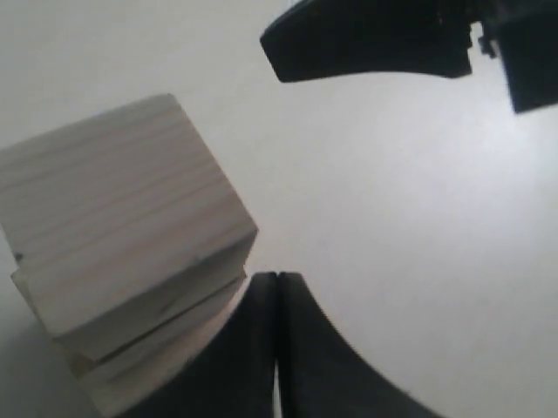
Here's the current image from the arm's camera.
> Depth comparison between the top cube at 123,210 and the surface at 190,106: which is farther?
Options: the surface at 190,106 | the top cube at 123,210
the surface at 190,106
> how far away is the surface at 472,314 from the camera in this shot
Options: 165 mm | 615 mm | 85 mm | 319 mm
319 mm
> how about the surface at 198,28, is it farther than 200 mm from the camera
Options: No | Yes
Yes
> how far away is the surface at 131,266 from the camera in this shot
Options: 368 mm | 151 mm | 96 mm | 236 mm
96 mm
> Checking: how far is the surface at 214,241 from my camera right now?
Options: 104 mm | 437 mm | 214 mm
104 mm
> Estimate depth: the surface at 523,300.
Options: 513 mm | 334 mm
334 mm
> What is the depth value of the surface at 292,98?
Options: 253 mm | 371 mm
371 mm
